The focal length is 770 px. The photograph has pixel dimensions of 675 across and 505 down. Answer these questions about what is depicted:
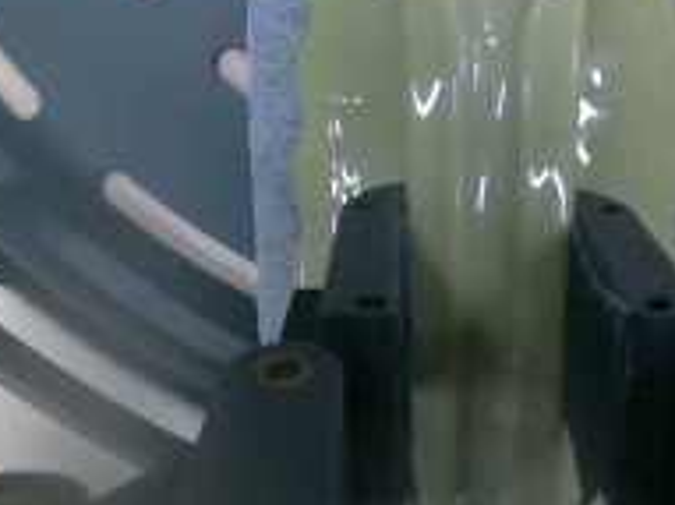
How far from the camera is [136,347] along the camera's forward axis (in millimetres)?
195

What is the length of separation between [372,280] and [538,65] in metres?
0.03

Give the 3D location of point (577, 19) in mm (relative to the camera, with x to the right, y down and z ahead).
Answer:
(29, -28, 89)

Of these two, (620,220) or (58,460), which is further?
(58,460)

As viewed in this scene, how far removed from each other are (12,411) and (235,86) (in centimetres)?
10.2

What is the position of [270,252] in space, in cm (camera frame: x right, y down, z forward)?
(-1.1, 0.0, 13.5)

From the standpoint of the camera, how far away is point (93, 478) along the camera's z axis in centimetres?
20.7

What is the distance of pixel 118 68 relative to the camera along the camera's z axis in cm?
17.8

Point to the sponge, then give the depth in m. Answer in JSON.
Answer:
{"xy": [496, 47], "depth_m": 0.089}

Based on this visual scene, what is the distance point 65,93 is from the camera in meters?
0.18

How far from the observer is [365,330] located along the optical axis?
0.08 m

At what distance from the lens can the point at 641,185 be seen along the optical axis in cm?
11.4

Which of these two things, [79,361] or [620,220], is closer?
[620,220]

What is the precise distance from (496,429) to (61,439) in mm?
144

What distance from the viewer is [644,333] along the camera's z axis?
7.4 centimetres

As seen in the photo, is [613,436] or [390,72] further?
[390,72]

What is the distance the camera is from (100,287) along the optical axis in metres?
0.19

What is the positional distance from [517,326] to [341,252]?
0.079ft
